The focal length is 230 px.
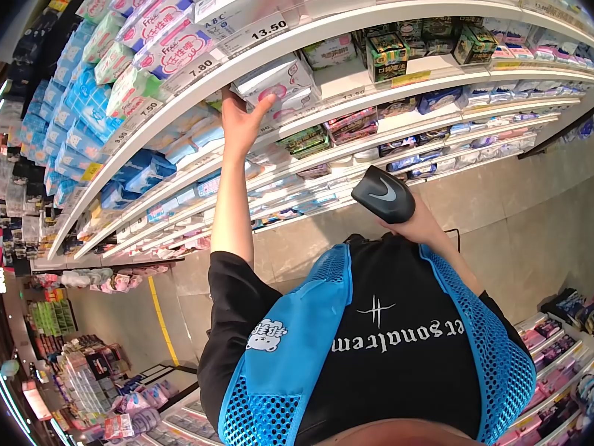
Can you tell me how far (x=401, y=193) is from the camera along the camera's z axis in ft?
1.048

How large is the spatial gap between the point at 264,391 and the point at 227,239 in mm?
270

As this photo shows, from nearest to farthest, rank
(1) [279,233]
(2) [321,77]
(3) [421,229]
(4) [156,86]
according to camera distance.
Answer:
(4) [156,86] < (3) [421,229] < (2) [321,77] < (1) [279,233]

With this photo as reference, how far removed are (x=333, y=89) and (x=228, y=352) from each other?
1.634 feet

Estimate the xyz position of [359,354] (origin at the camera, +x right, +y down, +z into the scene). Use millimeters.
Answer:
(62, 130, 195)

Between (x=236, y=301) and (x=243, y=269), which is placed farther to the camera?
(x=243, y=269)

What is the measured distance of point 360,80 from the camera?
0.407 meters

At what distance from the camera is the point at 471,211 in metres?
1.249

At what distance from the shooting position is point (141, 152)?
16.59 inches

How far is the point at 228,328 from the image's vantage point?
272mm

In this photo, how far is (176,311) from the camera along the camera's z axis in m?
2.289

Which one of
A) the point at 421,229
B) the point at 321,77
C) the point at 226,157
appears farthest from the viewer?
the point at 321,77

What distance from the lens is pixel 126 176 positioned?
0.474m

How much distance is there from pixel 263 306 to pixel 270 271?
140.0 cm

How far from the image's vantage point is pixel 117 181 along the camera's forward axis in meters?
0.479

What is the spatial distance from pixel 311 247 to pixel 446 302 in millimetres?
1411

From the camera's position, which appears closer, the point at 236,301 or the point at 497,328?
the point at 497,328

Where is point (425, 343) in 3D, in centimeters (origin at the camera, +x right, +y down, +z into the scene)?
(12.8, 12.2, 18.0)

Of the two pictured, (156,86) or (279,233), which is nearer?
(156,86)

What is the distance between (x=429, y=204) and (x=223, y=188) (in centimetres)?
145.8

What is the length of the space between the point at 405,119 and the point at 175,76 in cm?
62.8

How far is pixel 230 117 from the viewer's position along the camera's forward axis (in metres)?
0.335

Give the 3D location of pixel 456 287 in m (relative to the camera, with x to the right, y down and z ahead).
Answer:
(0.210, 0.086, 0.241)
